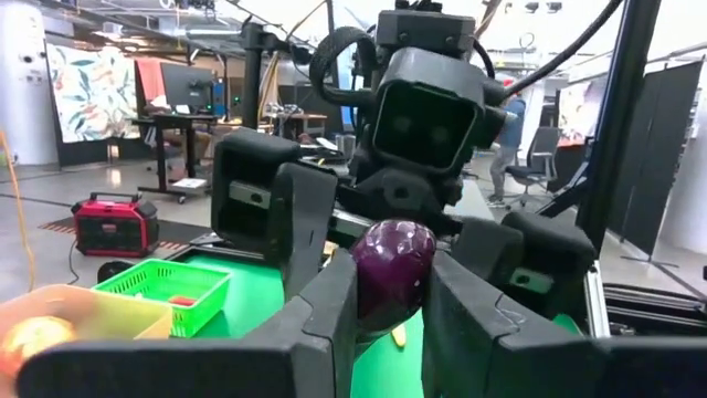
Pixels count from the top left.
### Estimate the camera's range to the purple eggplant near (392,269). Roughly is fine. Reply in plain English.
Relative to the camera, the purple eggplant near (392,269) sits at a depth of 92 mm.

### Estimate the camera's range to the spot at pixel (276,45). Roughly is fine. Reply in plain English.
Relative to the camera, the spot at pixel (276,45) sits at a depth of 1055 mm.

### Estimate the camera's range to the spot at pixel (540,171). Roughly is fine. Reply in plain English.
Relative to the camera, the spot at pixel (540,171) sits at a depth of 4406 mm.

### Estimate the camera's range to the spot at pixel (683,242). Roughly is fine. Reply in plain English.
Relative to the camera, the spot at pixel (683,242) sits at a depth of 3400 mm.

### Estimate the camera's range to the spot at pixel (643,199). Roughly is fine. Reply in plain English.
Relative to the camera, the spot at pixel (643,199) sits at a depth of 3388 mm.

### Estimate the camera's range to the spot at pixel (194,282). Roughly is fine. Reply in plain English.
Relative to the camera, the spot at pixel (194,282) sits at a depth of 560 mm.

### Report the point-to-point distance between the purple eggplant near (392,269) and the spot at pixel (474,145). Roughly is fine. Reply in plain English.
The segment joining the purple eggplant near (392,269) and the spot at pixel (474,145) has a length of 102 mm.

